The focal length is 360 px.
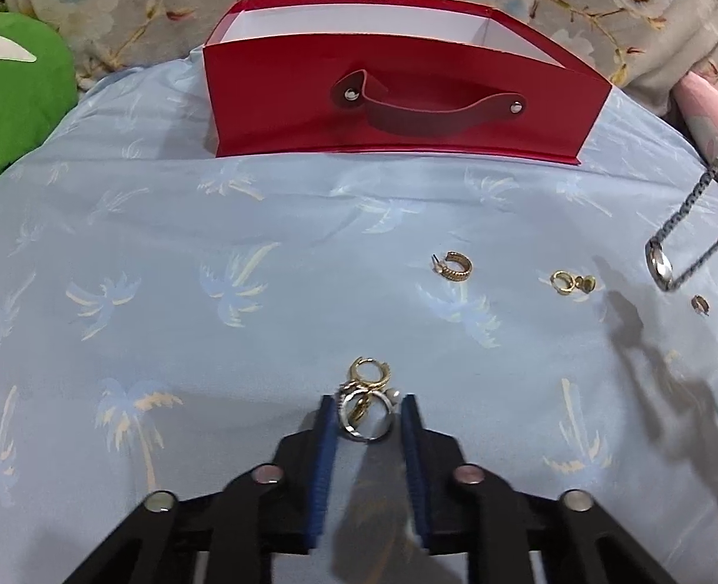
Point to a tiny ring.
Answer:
[700, 304]

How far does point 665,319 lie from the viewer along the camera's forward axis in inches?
6.70

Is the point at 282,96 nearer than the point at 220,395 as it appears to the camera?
No

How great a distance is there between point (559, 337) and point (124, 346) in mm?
205

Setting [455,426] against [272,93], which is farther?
[272,93]

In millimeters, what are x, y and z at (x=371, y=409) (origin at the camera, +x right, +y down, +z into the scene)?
(4, 43, 129)

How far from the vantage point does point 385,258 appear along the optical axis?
182 millimetres

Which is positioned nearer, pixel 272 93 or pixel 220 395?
pixel 220 395

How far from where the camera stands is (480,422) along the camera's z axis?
12.8 centimetres

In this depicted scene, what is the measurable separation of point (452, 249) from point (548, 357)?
7.6cm

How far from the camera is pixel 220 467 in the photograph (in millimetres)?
110

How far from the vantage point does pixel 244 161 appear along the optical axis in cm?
23.3

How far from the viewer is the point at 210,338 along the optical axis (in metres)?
0.145

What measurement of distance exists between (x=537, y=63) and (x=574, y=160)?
0.120 m

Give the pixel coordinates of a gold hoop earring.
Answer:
[452,265]

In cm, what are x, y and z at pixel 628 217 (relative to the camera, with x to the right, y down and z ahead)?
(23.0, -6.8, 24.4)

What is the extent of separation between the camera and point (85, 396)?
120 millimetres

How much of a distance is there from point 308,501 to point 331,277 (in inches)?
4.47

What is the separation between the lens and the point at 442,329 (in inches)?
6.14
